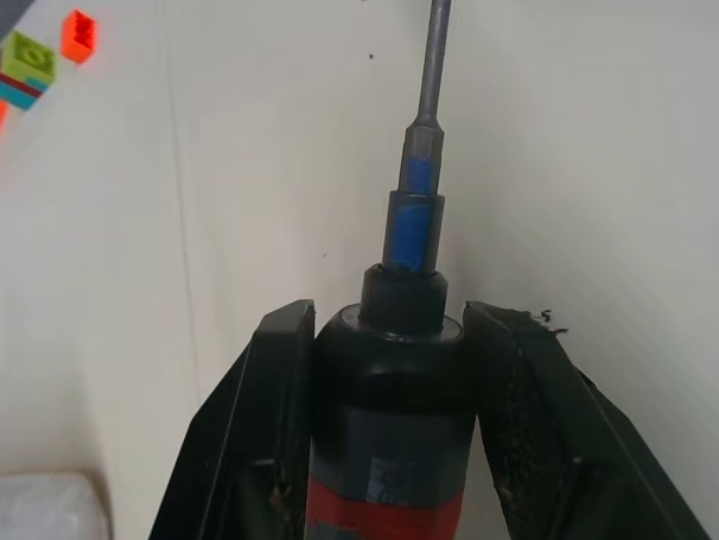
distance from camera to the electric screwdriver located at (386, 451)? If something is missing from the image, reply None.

It's 7.9 cm away.

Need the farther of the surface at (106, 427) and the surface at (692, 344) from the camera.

It would be the surface at (106, 427).

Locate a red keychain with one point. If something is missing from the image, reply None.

None

